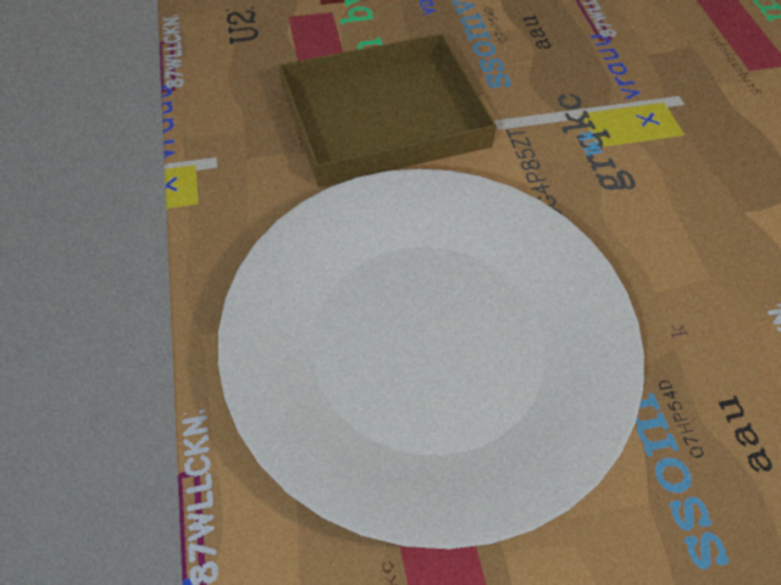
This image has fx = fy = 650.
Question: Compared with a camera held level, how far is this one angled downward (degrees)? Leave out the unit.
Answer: 58

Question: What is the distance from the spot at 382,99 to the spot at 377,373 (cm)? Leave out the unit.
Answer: 24.3

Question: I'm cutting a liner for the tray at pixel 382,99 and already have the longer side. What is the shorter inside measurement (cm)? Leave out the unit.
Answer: 10.9

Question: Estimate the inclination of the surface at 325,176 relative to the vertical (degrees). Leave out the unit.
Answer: 0

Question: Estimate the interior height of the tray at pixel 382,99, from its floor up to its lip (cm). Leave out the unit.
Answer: 2.0

